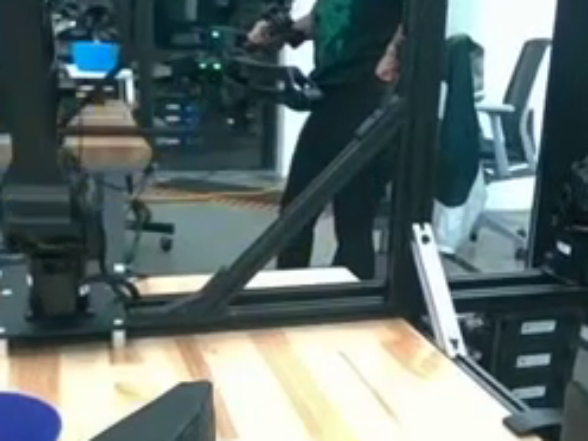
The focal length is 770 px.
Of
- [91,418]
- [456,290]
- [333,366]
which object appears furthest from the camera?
[456,290]

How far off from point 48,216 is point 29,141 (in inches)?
2.73

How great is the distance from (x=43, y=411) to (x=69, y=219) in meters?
0.208

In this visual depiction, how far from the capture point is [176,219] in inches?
146.97

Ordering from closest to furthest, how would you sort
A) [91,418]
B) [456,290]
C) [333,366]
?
[91,418]
[333,366]
[456,290]

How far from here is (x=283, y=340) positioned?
2.645 ft

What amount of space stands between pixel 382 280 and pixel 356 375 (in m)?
0.202

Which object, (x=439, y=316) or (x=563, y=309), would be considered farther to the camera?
(x=563, y=309)

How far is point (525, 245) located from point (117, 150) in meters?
1.952

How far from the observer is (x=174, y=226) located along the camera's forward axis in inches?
144.55

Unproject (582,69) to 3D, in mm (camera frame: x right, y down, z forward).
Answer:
(1223, -635, 3259)

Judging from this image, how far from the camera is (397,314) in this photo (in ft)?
2.873

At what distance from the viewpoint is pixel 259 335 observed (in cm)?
81.8

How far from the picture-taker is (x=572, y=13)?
330.2 cm

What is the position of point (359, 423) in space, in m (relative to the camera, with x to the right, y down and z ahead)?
(0.055, 0.171, 0.635)

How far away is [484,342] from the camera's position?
3.012ft

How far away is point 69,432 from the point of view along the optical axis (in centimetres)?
60.4

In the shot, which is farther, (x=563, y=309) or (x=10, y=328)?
(x=563, y=309)

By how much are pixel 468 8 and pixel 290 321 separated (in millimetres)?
3162

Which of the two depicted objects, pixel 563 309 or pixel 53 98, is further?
pixel 563 309

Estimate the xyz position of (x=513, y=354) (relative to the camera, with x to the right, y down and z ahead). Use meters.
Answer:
(0.272, 0.166, 0.931)

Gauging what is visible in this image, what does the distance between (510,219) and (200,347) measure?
9.739 ft

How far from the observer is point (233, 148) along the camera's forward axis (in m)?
3.576
